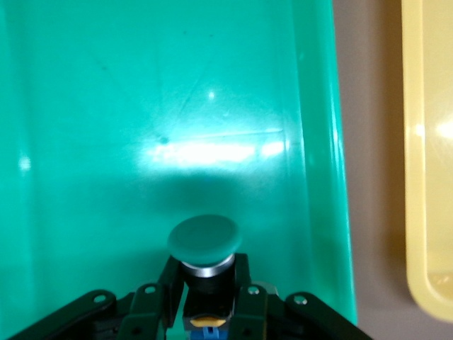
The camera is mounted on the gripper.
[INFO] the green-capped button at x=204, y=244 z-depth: 5.4 inches
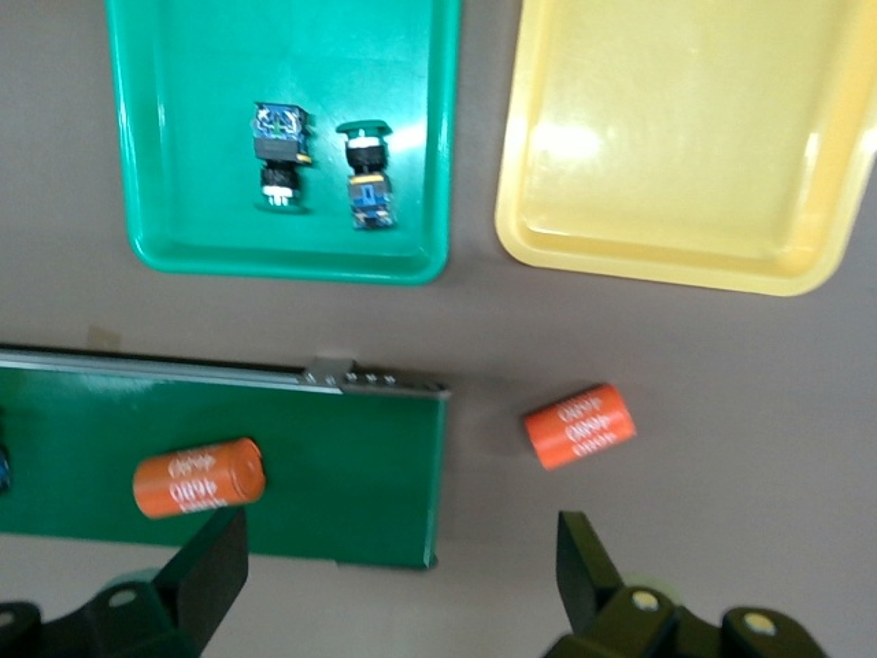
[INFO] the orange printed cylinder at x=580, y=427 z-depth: 17.0 inches
